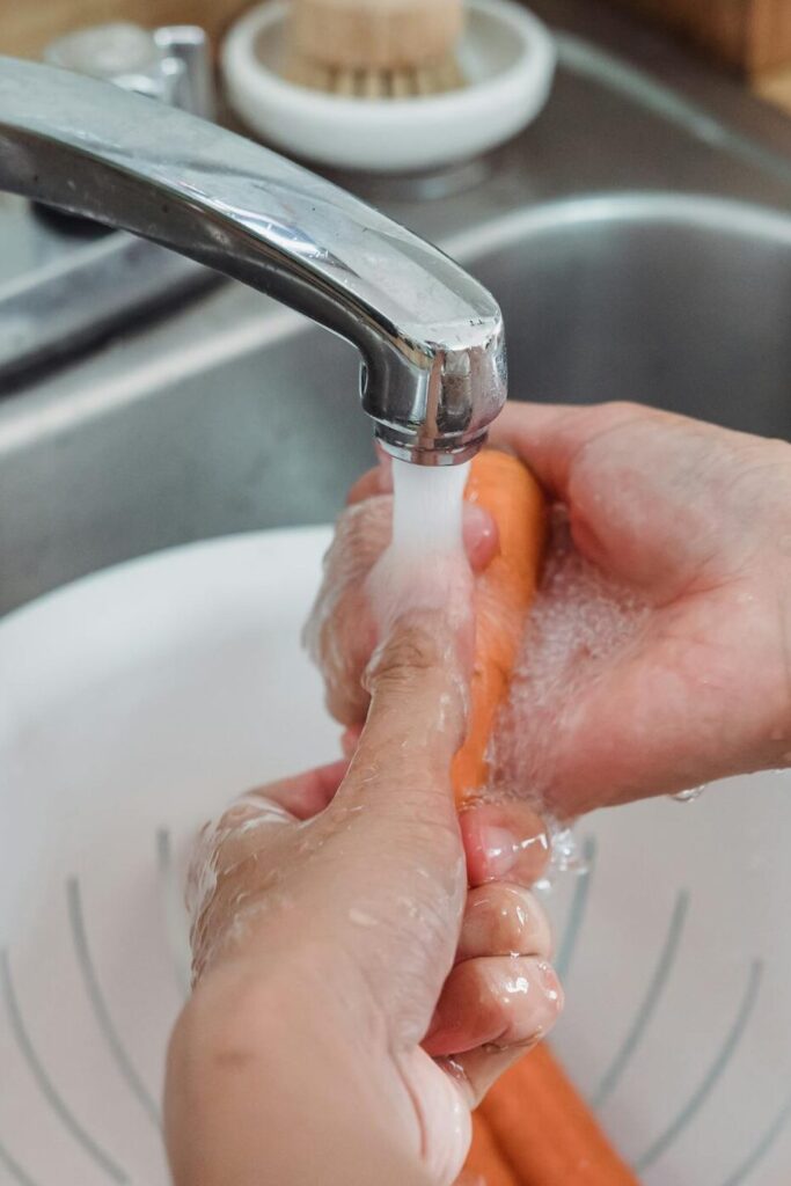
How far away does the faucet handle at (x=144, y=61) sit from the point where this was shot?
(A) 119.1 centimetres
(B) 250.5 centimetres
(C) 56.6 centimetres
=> C
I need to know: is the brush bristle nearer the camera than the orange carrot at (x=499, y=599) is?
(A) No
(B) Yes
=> A
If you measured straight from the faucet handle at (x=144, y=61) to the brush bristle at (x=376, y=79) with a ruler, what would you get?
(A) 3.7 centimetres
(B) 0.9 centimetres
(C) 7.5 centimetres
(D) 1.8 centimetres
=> C
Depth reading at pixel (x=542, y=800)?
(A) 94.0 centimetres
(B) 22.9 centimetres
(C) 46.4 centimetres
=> C
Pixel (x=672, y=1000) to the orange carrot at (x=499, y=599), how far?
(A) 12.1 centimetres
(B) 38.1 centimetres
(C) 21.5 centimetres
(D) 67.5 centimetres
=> A
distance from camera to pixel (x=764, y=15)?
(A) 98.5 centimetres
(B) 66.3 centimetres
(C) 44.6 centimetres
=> B
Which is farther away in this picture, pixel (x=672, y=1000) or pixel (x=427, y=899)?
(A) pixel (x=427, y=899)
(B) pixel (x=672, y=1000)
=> B
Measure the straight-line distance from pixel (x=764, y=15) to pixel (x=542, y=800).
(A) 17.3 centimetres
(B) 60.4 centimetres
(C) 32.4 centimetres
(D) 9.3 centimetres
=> C
